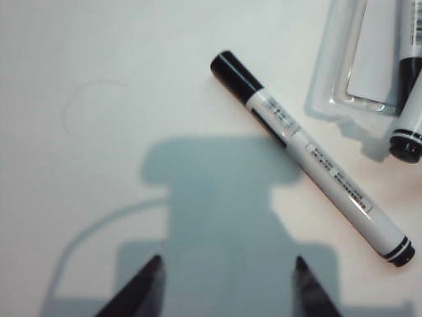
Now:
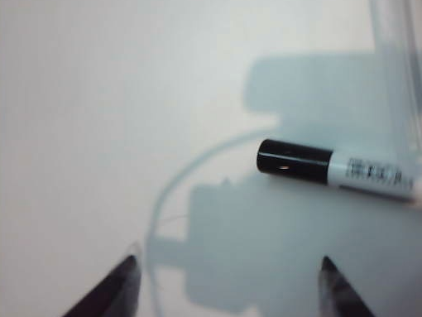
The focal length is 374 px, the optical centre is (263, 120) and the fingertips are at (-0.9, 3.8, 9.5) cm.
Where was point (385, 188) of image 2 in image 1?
[278, 128]
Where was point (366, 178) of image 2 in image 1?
[272, 113]
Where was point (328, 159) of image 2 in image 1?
[258, 88]
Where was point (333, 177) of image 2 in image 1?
[253, 100]
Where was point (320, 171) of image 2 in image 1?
[247, 91]
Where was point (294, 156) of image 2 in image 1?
[238, 71]
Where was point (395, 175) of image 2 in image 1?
[288, 123]
